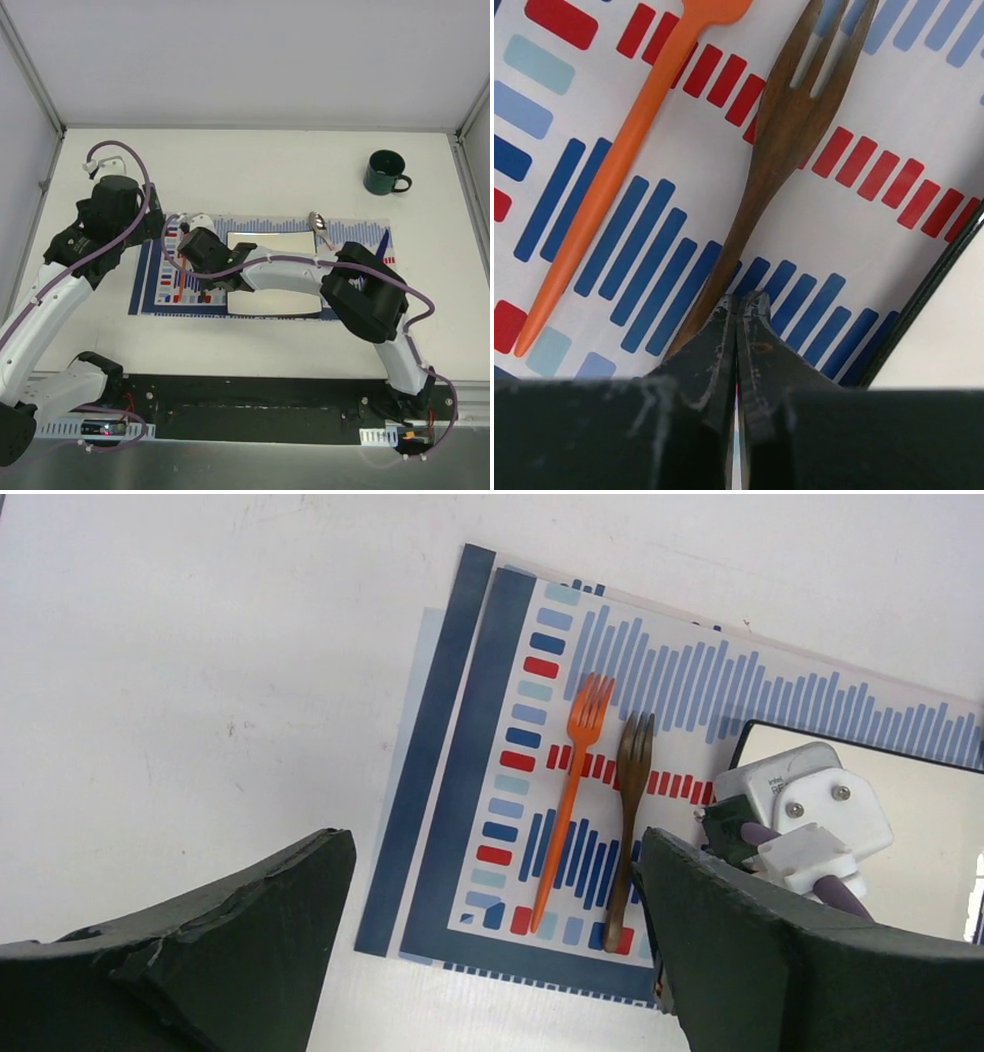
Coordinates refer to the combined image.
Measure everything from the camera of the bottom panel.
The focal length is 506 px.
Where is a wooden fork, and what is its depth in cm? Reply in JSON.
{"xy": [628, 807], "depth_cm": 34.4}
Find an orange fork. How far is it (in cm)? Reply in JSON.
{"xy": [568, 799], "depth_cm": 33.8}
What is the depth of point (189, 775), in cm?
31.7
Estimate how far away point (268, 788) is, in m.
0.32
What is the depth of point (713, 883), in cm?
9.9
